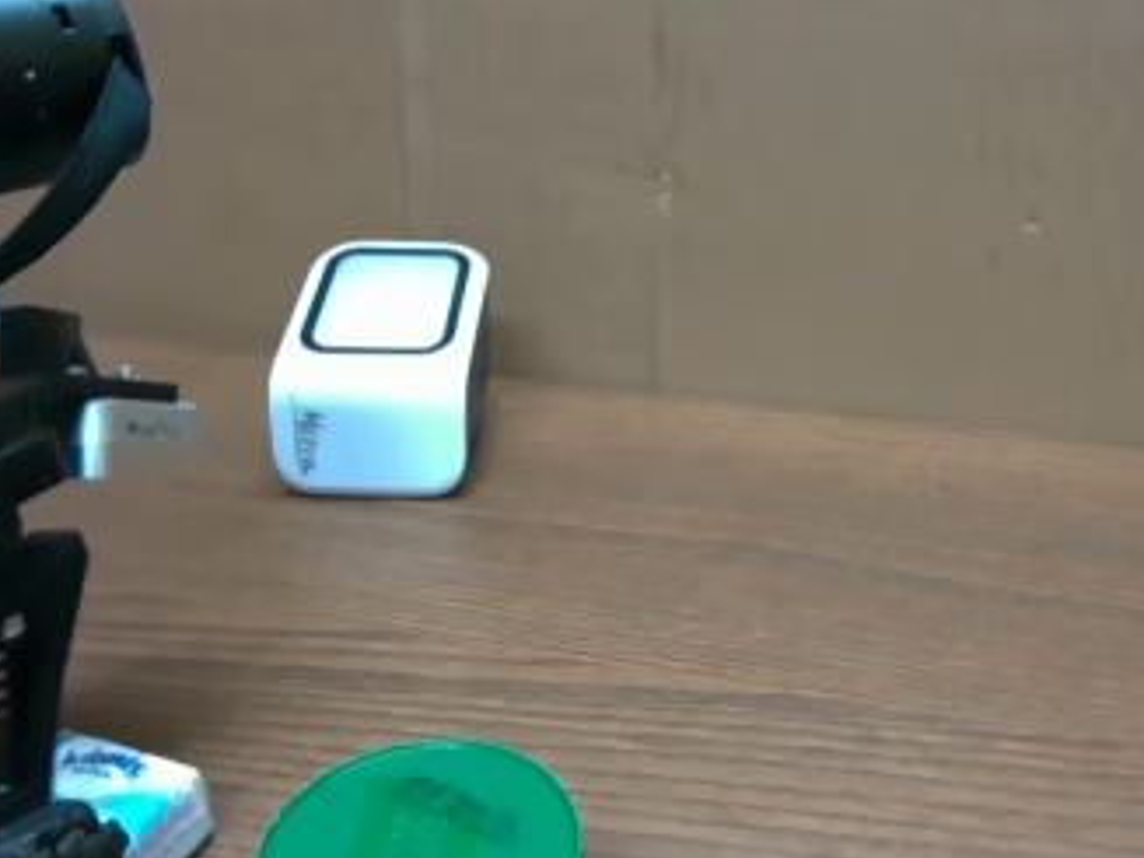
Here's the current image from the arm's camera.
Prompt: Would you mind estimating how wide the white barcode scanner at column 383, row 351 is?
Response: 9.3 centimetres

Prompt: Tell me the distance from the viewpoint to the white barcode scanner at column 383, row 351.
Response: 52.4 centimetres

